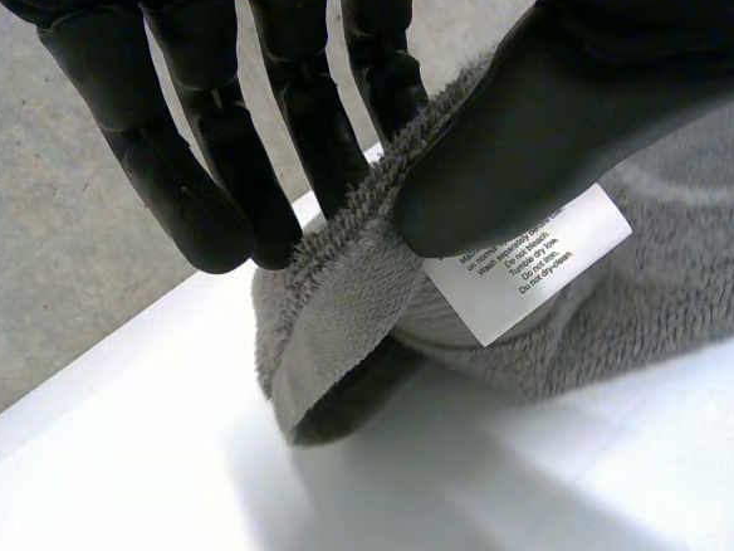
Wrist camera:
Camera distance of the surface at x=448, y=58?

Roughly 74.3 cm.

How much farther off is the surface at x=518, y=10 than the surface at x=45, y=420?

That's about 36.3 cm.

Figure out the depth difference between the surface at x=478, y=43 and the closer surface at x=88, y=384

About 30.9 cm.

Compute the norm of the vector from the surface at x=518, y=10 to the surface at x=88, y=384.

Estimated: 80.7 cm.

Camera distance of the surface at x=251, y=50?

The surface at x=251, y=50 sits about 60.6 cm away.

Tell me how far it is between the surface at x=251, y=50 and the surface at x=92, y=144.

Just about 22.1 cm.

